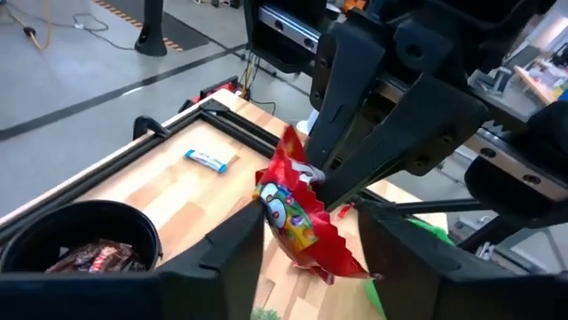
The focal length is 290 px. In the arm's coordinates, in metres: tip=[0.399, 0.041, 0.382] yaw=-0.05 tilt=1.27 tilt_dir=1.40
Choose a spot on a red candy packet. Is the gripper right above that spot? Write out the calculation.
Red candy packet: pixel (297, 218)
Where the gripper would land: (313, 212)
Error right in the image ≈ -0.008 m
Error up in the image ≈ -0.010 m
Image right, in the arm's axes = (cos(yaw), sin(yaw)) = (cos(-0.05), sin(-0.05)) = (0.999, -0.050)
Image up, in the arm's axes = (-sin(yaw), cos(yaw)) = (0.050, 0.999)
Move = error right × image right + error up × image up = -0.008 × (0.999, -0.050) + (-0.010) × (0.050, 0.999) = (-0.008, -0.010) m
Goal = tip + move = (0.399, 0.041) + (-0.008, -0.010) = (0.391, 0.031) m
Distance to move = √((-0.008)² + (-0.010)²) = 0.013 m
Lined up (within 0.02 m)? 0.013 < 0.02, so yes
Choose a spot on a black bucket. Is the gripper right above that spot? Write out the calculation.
Black bucket: pixel (84, 221)
Where the gripper would land: (313, 212)
Error right in the image ≈ -0.180 m
Error up in the image ≈ 0.168 m (as if seen from straight overhead; perspective puts the point's pixel below the landing spot)
Image right, in the arm's axes = (cos(yaw), sin(yaw)) = (cos(-0.05), sin(-0.05)) = (0.999, -0.050)
Image up, in the arm's axes = (-sin(yaw), cos(yaw)) = (0.050, 0.999)
Move = error right × image right + error up × image up = -0.180 × (0.999, -0.050) + 0.168 × (0.050, 0.999) = (-0.171, 0.177) m
Goal = tip + move = (0.399, 0.041) + (-0.171, 0.177) = (0.228, 0.218) m
Distance to move = √((-0.171)² + 0.177²) = 0.246 m
Lined up (within 0.02 m)? 0.246 ≥ 0.02, so no
